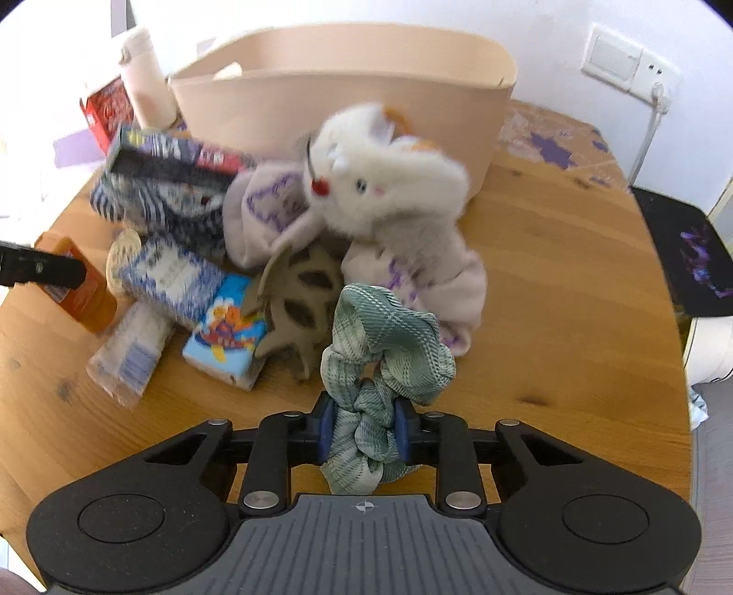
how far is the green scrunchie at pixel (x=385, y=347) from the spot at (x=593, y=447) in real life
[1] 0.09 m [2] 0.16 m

[2]

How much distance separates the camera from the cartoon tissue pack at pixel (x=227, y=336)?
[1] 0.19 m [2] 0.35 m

[1]

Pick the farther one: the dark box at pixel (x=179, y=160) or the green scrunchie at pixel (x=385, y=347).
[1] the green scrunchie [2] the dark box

[2]

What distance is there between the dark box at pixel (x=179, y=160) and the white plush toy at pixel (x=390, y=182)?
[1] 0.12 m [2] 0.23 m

[1]

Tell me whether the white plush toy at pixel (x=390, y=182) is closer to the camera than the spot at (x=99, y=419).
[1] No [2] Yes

[2]

